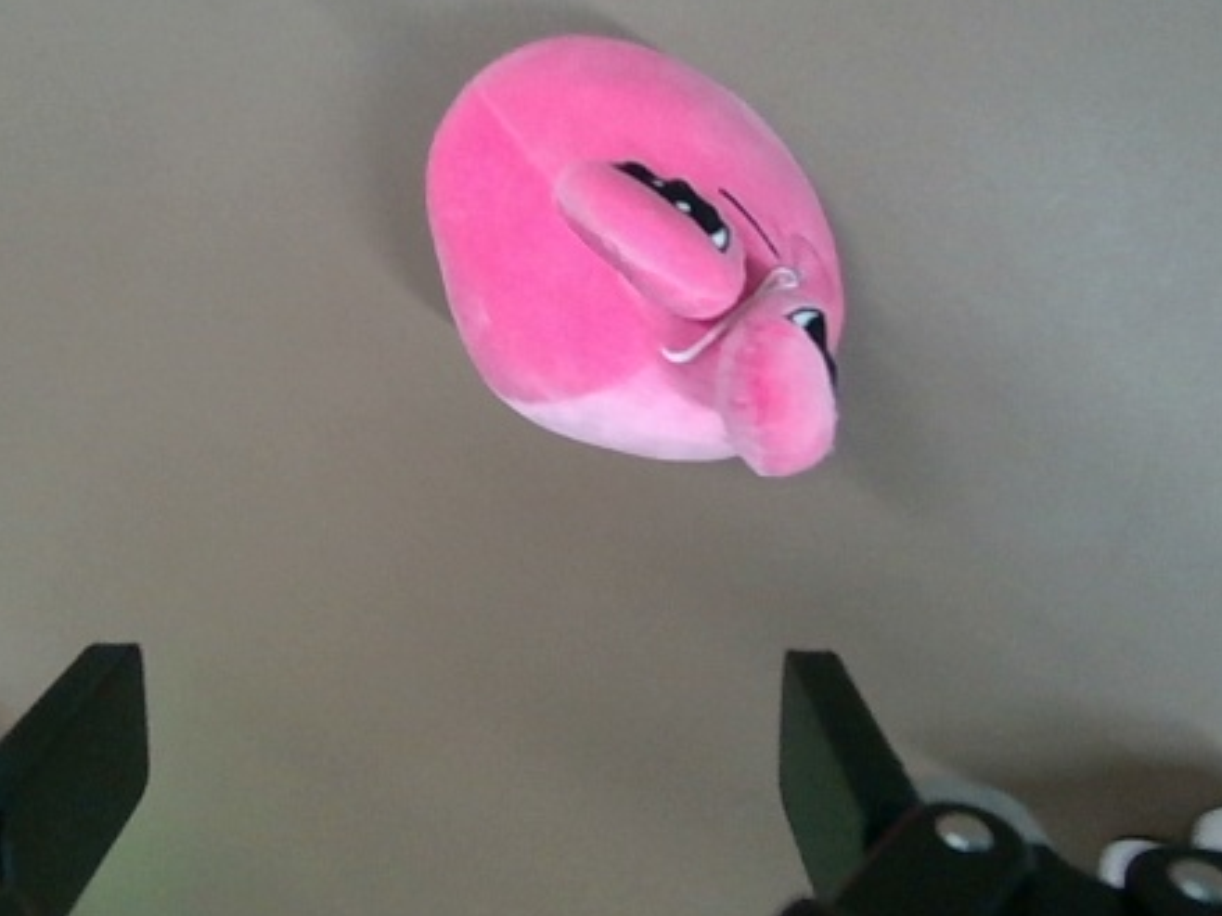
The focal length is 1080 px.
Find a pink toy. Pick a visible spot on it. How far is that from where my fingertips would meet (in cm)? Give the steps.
Where the fingertips would meet: pixel (463, 717), depth ≈ 16.4 cm
Pink toy: pixel (638, 257), depth ≈ 30.2 cm
Ahead = object depth − fingertip depth = 30.2 − 16.4 = 13.8 cm
Right of the fingertips ≈ 4.0 cm
Down from the fingertips ≈ -7.7 cm
Total distance = √(ahead² + right² + down²) = √(13.8² + 4.0² + (-7.7)²) = 16.3 cm
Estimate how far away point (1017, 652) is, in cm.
52.4
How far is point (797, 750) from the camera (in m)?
0.145
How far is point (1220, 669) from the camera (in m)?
0.515
